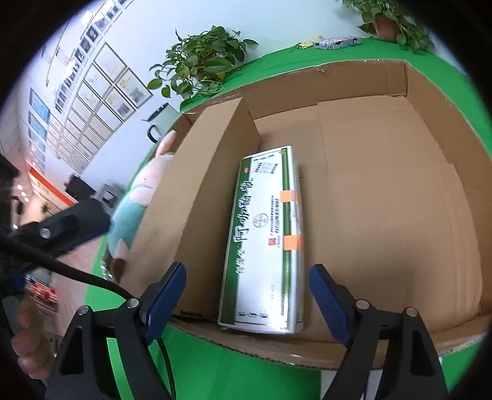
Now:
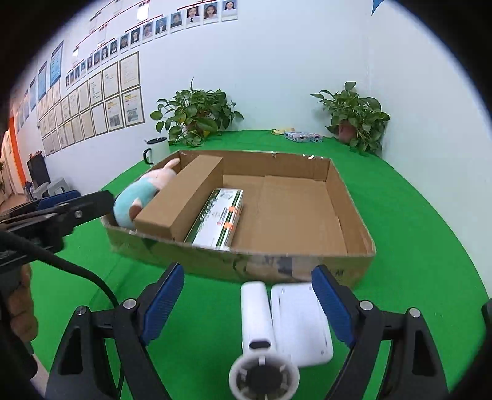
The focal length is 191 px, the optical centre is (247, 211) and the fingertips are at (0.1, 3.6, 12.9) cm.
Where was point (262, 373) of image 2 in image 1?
out of view
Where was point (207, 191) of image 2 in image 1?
[230, 168]
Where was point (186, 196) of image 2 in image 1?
[189, 195]
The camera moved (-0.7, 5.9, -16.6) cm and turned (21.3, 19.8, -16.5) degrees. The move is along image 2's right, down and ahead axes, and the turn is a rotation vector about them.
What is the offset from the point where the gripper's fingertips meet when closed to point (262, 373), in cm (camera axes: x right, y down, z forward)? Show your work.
Match in image 1: out of view, so can't triangulate
Depth by eye ≈ 11.4 cm
Right of the camera ≈ 1.2 cm
Down from the camera ≈ 13.2 cm
Offset = (right, down, depth) - fingertips = (1.2, 13.2, 11.4) - (0.1, 3.6, 12.9) = (1.1, 9.6, -1.5) cm
Is that point where the fingertips would close? no
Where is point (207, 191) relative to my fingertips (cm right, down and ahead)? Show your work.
Match in image 1: (230, 168)
Lens distortion: small
With the camera's turn undone = (230, 168) rotated by (-21.3, -19.8, 16.5) degrees = (163, 226)
Shift in x = 163 - 207 = -44 px
Pixels from centre = 163 - 247 = -84 px
Depth = (focal length · move right - pixels from centre · move ahead) / shift = (191 · (-0.7) - (-84) · (-16.6)) / (-44) = (-133.7 - 1394.4) / (-44) = -1528.1 / (-44) = 34.7 cm
Right of the camera ≈ -7.4 cm
Down from the camera ≈ -3.8 cm
Offset = (right, down, depth) - fingertips = (-7.4, -3.8, 34.7) - (0.1, 3.6, 12.9) = (-7.5, -7.4, 21.8) cm
Is that point where the fingertips would close? no
